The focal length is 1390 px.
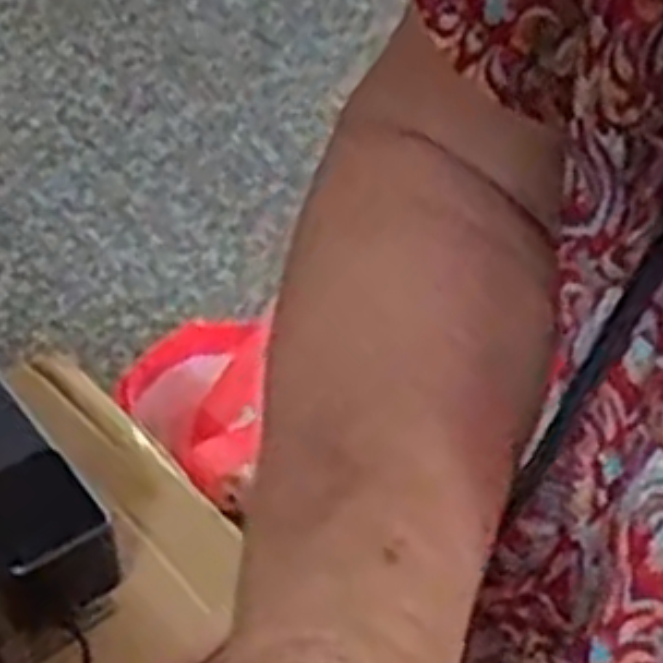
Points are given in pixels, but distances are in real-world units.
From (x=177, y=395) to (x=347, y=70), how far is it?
0.586m

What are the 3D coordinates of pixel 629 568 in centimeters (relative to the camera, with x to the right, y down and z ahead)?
(6.5, 5.2, 31.3)

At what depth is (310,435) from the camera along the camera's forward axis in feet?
0.935

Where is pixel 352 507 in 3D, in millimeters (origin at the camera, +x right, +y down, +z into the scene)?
(4, 32, 252)

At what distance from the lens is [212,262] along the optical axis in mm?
1183

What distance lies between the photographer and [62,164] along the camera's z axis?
1.269m

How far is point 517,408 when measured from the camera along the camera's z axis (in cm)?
31.7

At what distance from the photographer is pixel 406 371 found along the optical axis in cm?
29.1

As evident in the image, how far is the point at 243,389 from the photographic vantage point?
82.5 cm

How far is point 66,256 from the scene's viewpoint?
1183 mm

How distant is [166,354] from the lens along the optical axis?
2.755ft

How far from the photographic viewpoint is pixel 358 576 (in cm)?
23.7

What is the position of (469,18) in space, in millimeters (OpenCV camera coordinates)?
(30, -69, 311)

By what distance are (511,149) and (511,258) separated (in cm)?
3.1

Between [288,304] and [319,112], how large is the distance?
0.993 metres
